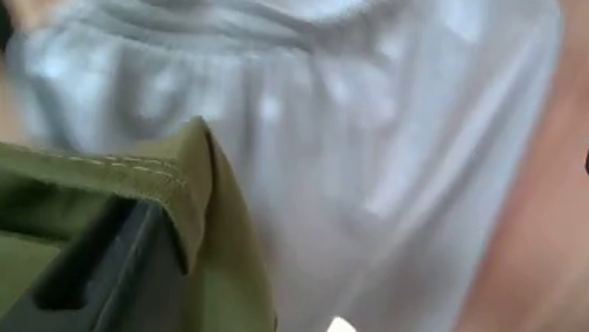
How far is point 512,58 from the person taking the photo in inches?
16.94

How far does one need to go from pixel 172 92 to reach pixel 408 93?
0.188 metres

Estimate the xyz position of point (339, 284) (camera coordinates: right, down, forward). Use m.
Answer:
(0.050, 0.128, 0.559)

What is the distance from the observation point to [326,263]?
529 mm

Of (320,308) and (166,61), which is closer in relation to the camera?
(166,61)

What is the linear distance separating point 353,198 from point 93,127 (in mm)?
236

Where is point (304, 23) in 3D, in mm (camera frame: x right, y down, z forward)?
(7, -95, 350)

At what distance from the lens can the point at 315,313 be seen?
1.882 ft

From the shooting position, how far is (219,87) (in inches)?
14.01

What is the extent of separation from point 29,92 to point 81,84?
27 mm

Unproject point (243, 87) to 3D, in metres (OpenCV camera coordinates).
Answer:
(-0.033, -0.053, 0.361)

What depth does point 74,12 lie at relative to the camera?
298 millimetres

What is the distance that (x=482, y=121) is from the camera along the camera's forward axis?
0.456 meters

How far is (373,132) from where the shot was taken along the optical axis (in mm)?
442

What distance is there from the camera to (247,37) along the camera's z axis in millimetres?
343

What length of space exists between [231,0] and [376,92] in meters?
0.146

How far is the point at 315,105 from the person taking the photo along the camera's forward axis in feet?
1.307

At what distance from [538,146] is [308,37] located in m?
0.397

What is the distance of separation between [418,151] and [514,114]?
0.100 metres

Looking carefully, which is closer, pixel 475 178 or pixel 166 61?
pixel 166 61

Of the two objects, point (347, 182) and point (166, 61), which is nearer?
point (166, 61)
